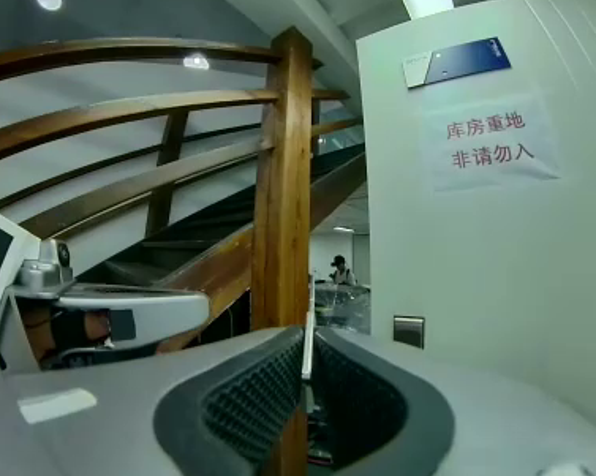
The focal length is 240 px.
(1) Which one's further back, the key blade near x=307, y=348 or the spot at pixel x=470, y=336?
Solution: the spot at pixel x=470, y=336
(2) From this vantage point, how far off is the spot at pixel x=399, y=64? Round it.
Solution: 22 in
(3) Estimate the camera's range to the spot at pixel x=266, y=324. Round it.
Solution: 31 in
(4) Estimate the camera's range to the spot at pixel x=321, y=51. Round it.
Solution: 41 in
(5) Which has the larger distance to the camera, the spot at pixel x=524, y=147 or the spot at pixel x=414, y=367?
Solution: the spot at pixel x=524, y=147
